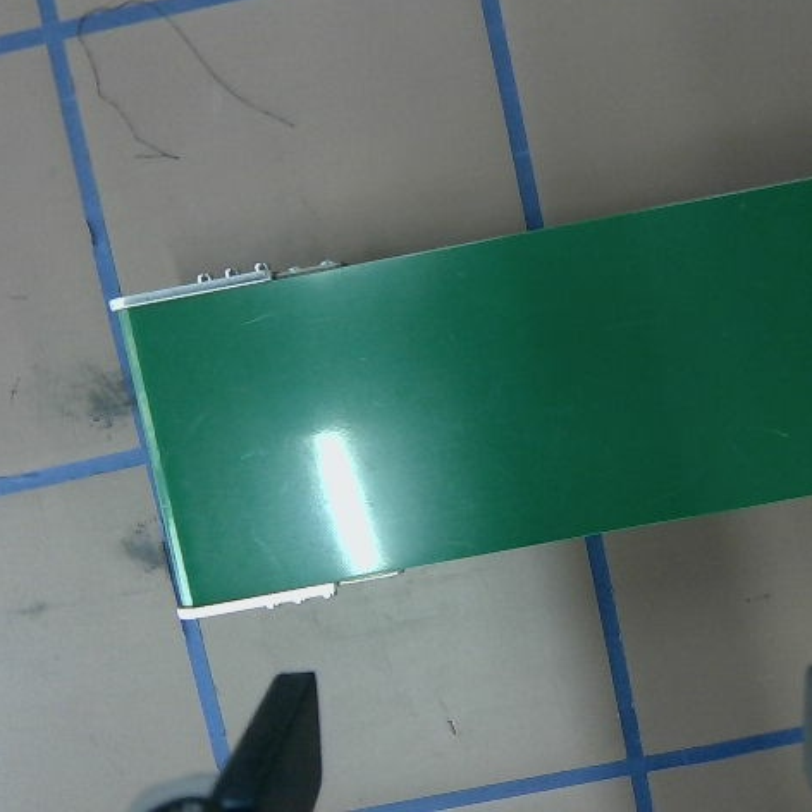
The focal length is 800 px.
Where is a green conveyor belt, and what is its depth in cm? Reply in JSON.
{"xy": [627, 382], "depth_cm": 38.5}
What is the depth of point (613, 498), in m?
0.39
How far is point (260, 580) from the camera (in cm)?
39.3
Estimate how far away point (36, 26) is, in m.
0.44
